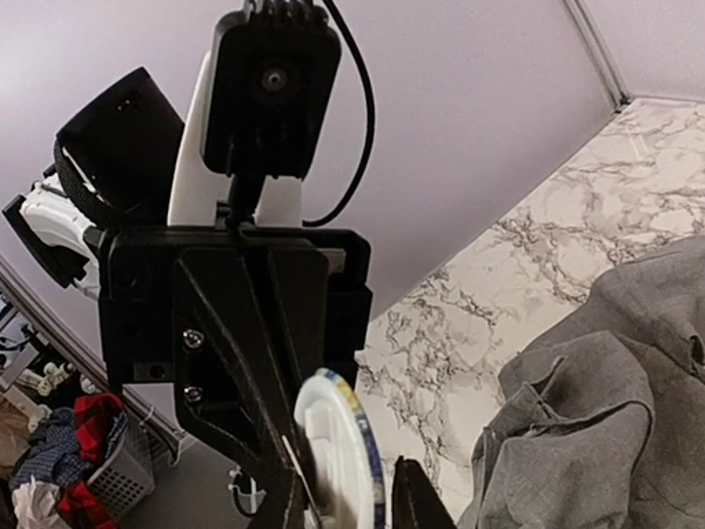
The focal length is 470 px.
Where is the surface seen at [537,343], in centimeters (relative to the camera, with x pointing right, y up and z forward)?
(19.0, -8.2, 46.0)

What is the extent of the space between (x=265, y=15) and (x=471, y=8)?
68.3cm

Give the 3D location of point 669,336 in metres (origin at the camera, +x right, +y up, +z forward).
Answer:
(0.247, -0.058, 0.311)

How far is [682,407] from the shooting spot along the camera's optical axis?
0.935 ft

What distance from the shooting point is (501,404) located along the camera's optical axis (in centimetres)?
43.6

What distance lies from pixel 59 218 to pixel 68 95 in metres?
0.343

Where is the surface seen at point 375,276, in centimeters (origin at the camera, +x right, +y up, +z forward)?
(3.6, -1.9, 76.1)

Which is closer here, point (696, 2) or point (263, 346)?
point (263, 346)

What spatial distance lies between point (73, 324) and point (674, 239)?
84.9 cm

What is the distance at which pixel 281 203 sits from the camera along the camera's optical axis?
172 millimetres

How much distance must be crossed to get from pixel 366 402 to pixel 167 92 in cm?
50.1

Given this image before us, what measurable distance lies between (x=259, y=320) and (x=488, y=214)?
707mm

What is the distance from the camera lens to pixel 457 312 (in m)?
0.595

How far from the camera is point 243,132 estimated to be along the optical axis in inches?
5.33

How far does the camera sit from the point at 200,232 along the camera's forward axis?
0.160 metres

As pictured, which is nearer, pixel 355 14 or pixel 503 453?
pixel 503 453

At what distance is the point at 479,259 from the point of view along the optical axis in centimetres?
65.0

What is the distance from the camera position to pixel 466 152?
2.424ft

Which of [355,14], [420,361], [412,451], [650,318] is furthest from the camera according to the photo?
[355,14]

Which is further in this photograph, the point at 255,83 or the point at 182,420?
the point at 182,420

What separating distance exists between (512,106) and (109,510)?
3.100 ft

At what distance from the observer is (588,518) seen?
0.194 meters

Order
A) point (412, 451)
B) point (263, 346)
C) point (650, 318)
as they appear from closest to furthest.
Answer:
point (263, 346), point (650, 318), point (412, 451)
